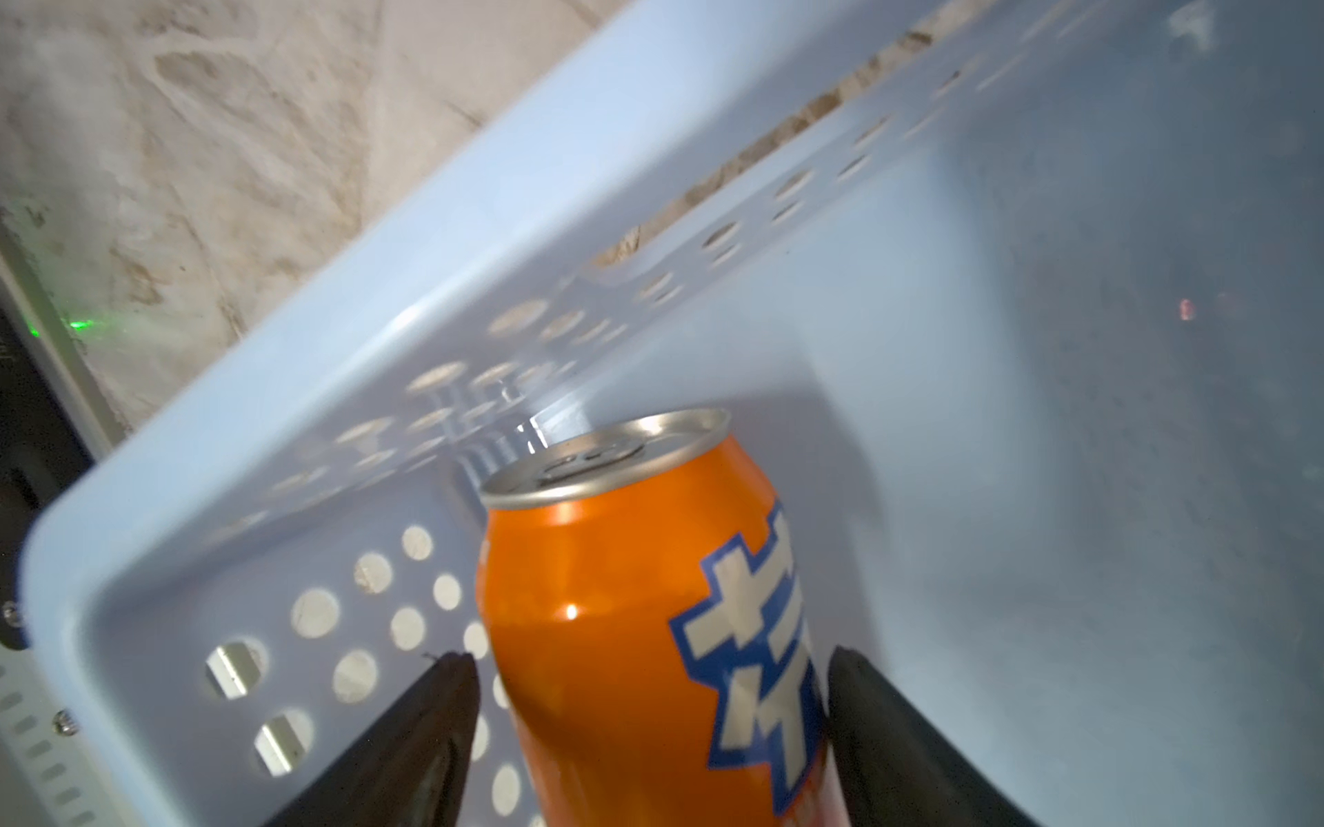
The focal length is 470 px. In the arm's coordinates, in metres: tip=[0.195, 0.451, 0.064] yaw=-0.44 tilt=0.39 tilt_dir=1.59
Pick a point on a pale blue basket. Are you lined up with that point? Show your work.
Pale blue basket: at (1031, 440)
Where the gripper would land: (655, 676)
Error right in the image ≈ 0.086 m
Error up in the image ≈ 0.042 m
Image right, in the arm's axes = (cos(yaw), sin(yaw)) = (cos(-0.44), sin(-0.44)) = (0.905, -0.426)
Image up, in the arm's axes = (-sin(yaw), cos(yaw)) = (0.426, 0.905)
Move = error right · image right + error up · image up = 0.086 · (0.905, -0.426) + 0.042 · (0.426, 0.905) = (0.096, 0.001) m
Goal = tip + move = (0.195, 0.451) + (0.096, 0.001) = (0.291, 0.452) m
Distance to move = √(0.096² + 0.001²) = 0.096 m
Lined up (within 0.02 m)? 0.096 ≥ 0.02, so no
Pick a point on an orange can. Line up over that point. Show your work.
Orange can: at (641, 604)
Where the gripper would land: (655, 676)
Error right in the image ≈ 0.002 m
Error up in the image ≈ 0.025 m
Image right, in the arm's axes = (cos(yaw), sin(yaw)) = (cos(-0.44), sin(-0.44)) = (0.905, -0.426)
Image up, in the arm's axes = (-sin(yaw), cos(yaw)) = (0.426, 0.905)
Move = error right · image right + error up · image up = 0.002 · (0.905, -0.426) + 0.025 · (0.426, 0.905) = (0.012, 0.022) m
Goal = tip + move = (0.195, 0.451) + (0.012, 0.022) = (0.207, 0.473) m
Distance to move = √(0.012² + 0.022²) = 0.025 m
Lined up before moving (within 0.02 m)? 0.025 ≥ 0.02, so no
